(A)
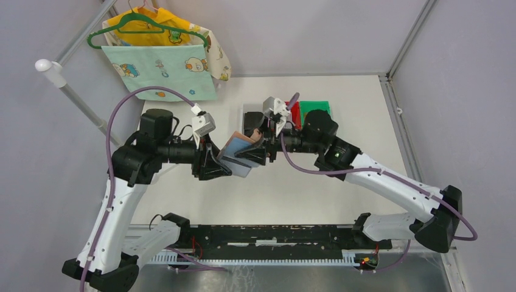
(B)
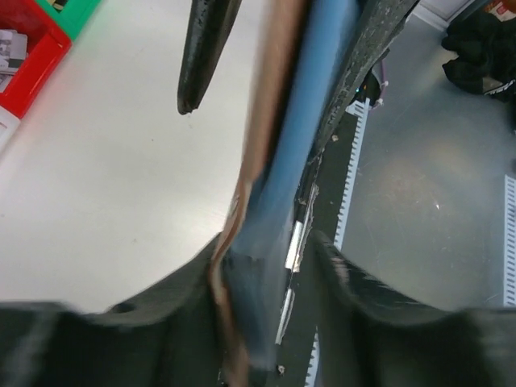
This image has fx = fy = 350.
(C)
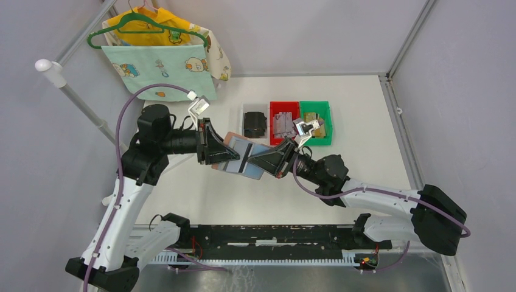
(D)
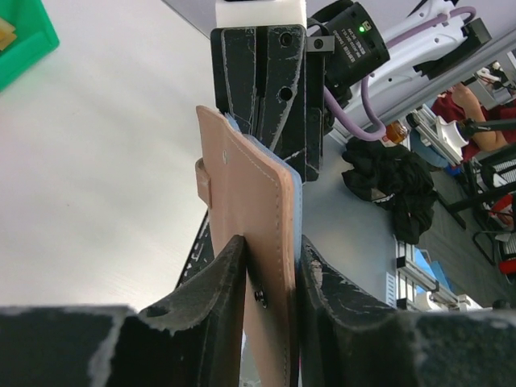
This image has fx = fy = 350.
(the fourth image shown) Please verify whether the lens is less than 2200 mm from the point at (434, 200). Yes.
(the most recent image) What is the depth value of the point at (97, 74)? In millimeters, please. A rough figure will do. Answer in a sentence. The camera sees the point at (97, 74) at a depth of 548 mm.
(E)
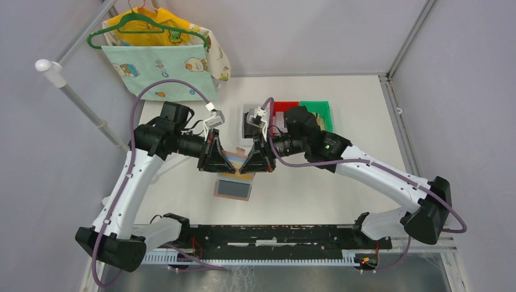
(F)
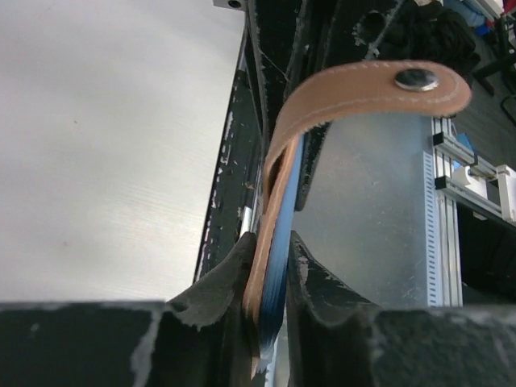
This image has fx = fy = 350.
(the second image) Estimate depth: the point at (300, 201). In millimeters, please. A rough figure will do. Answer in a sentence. The z-distance from the camera to the point at (300, 201) is 513 mm.
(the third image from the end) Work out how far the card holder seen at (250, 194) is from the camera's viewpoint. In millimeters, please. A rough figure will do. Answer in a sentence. Measured from the camera, the card holder seen at (250, 194) is 128 mm away.
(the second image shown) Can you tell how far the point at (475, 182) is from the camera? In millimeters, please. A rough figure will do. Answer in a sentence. The camera is separated from the point at (475, 182) by 650 mm.
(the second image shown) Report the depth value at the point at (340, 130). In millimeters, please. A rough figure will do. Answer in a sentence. The range from the camera to the point at (340, 130) is 574 mm.
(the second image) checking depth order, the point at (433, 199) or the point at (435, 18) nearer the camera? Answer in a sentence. Between the point at (433, 199) and the point at (435, 18), the lens is nearest to the point at (433, 199).
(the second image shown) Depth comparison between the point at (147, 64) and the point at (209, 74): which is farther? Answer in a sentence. Of the point at (147, 64) and the point at (209, 74), the camera is farther from the point at (147, 64).
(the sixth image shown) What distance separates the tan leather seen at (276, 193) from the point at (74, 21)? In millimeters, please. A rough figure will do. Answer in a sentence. The Euclidean distance from the tan leather seen at (276, 193) to the point at (74, 21) measures 437 mm.
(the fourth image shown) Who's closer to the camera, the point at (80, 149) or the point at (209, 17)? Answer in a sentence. Between the point at (80, 149) and the point at (209, 17), the one more in the foreground is the point at (80, 149).
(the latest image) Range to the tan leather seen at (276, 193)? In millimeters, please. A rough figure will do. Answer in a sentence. The tan leather seen at (276, 193) is at a depth of 106 mm.
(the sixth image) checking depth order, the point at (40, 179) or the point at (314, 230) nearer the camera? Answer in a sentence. Of the point at (40, 179) and the point at (314, 230), the camera is closer to the point at (40, 179).
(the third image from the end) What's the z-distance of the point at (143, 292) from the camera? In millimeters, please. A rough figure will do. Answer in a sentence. Seen from the camera, the point at (143, 292) lies at a depth of 460 mm.
